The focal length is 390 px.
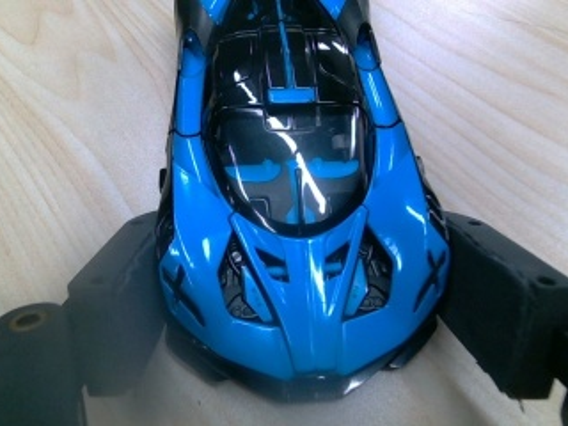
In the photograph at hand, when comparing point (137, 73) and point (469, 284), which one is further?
point (137, 73)

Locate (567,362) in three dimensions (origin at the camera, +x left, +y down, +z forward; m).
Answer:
(-0.044, 0.024, 0.062)

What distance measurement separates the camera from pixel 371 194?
0.080m

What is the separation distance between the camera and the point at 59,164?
0.124m

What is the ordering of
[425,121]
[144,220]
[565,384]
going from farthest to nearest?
[425,121], [144,220], [565,384]

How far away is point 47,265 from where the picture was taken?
0.346 feet

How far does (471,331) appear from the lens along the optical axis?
77 mm

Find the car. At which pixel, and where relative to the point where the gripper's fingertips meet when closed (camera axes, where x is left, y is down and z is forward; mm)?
(302, 205), offset (0, -8, -35)

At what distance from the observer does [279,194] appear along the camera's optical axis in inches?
3.09

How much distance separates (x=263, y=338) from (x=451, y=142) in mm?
98

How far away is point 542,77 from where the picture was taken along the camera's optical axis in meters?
0.151

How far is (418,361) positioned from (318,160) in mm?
56

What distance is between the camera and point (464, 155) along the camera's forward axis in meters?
0.130

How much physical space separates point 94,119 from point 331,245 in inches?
4.08

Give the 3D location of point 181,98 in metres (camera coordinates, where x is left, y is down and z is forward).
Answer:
(0.024, -0.027, 0.090)

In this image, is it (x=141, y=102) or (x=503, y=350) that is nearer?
(x=503, y=350)

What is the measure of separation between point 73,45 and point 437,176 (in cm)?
15.0

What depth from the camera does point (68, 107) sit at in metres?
0.136
